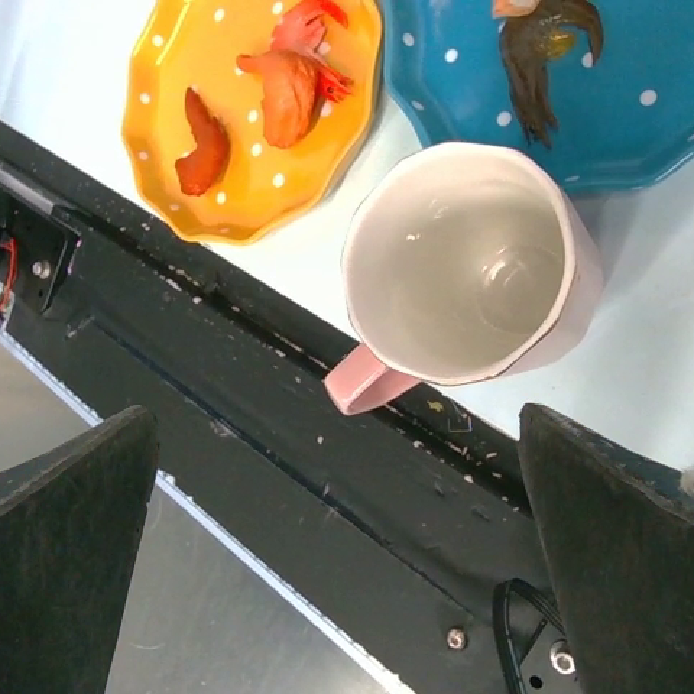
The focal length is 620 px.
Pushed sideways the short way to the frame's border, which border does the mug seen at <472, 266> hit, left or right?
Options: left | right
right
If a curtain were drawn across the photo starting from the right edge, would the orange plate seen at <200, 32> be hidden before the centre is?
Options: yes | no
no
